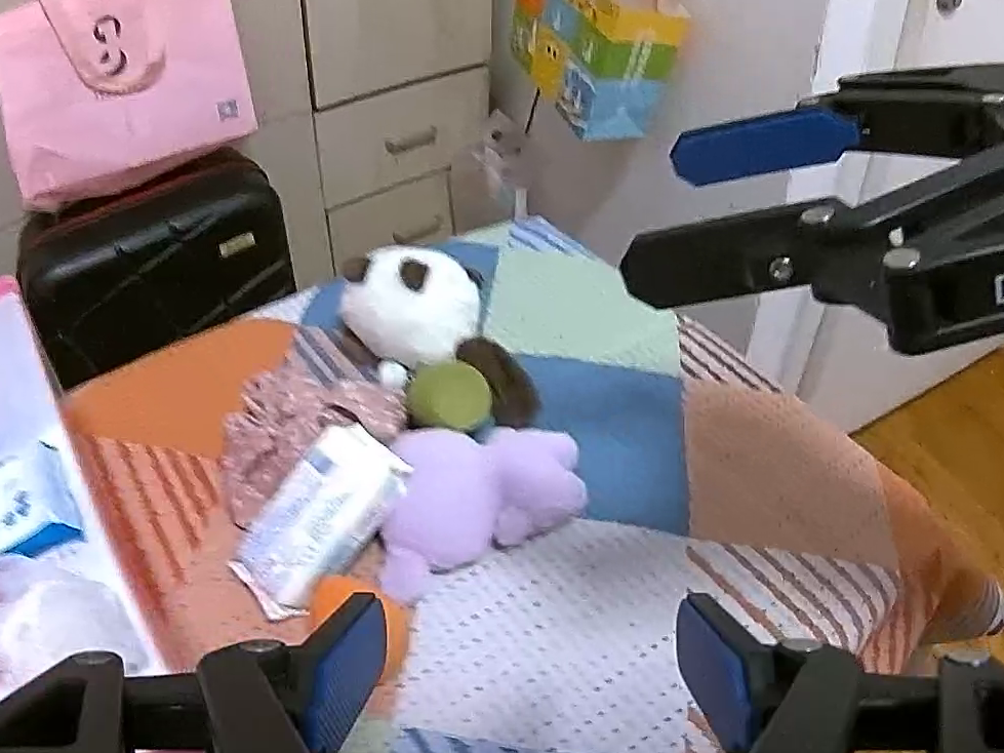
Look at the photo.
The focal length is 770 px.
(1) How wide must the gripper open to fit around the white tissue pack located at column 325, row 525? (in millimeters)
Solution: around 48 mm
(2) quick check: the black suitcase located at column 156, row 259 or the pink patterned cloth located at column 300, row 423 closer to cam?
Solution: the pink patterned cloth
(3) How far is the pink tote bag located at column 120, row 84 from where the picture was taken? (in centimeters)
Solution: around 75.5 cm
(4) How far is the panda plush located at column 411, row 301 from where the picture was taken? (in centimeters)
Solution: around 40.2 cm
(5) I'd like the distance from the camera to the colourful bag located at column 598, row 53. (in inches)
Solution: around 33.6 in
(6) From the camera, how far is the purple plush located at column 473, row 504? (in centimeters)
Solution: around 34.1 cm
